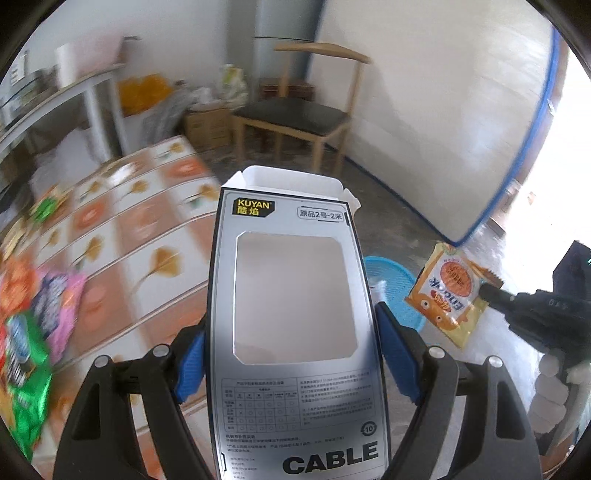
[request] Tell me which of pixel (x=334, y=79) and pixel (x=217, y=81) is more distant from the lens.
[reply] pixel (x=217, y=81)
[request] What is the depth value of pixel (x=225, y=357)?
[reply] 78 mm
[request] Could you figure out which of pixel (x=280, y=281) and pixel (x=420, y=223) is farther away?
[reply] pixel (x=420, y=223)
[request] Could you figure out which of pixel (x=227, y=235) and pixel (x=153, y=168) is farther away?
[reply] pixel (x=153, y=168)
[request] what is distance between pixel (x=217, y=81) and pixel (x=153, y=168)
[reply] 1790 mm
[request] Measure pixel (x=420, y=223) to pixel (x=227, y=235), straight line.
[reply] 1189 mm
